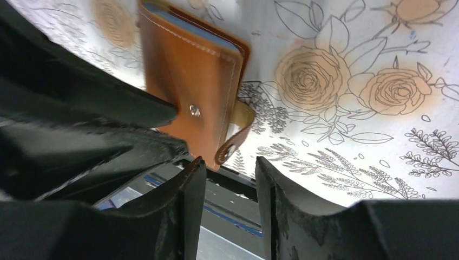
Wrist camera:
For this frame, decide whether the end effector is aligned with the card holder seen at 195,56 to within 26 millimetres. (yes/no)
no
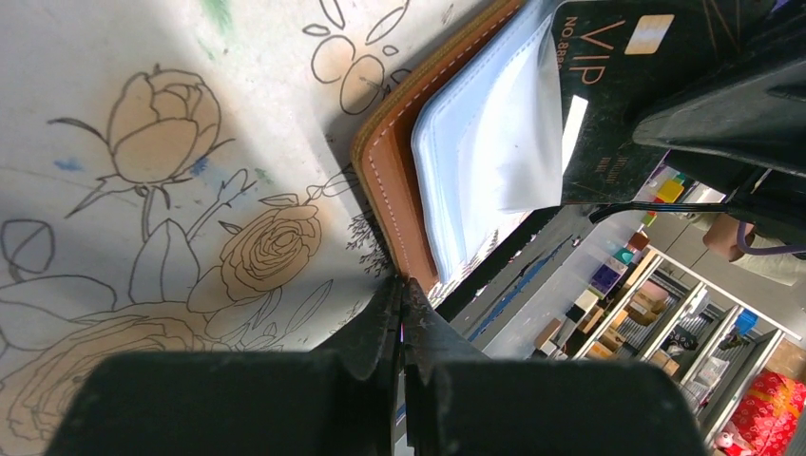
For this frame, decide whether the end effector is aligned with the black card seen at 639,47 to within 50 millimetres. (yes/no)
no
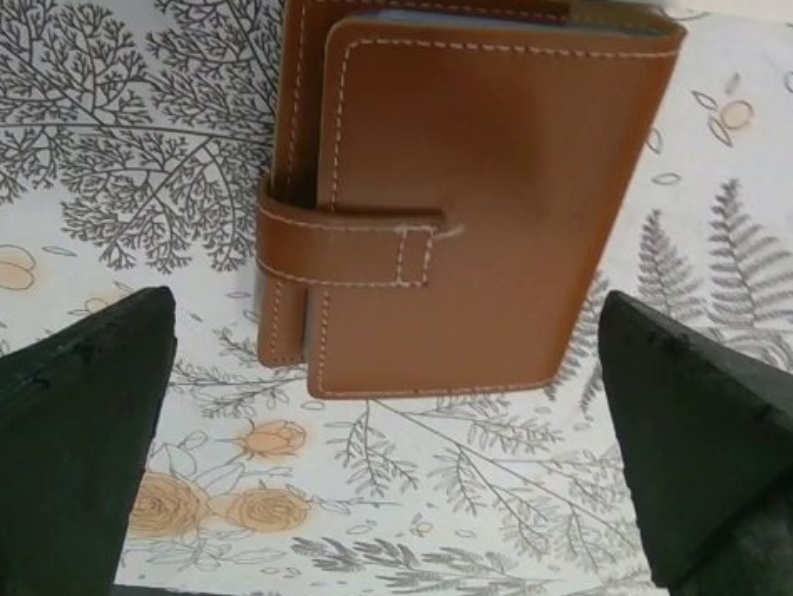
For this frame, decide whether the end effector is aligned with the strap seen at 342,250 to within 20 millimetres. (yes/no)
yes
